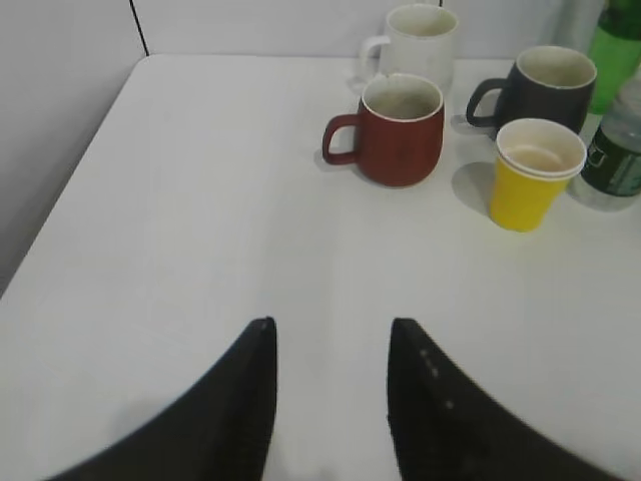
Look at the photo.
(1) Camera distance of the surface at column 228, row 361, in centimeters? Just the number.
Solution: 9.4
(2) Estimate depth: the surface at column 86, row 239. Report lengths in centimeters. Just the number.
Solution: 45.3
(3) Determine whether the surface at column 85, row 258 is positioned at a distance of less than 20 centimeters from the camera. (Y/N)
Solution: N
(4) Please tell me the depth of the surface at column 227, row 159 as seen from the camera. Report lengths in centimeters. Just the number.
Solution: 53.0
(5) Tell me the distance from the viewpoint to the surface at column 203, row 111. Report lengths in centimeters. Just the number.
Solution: 59.1
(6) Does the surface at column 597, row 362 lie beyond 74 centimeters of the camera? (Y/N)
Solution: N
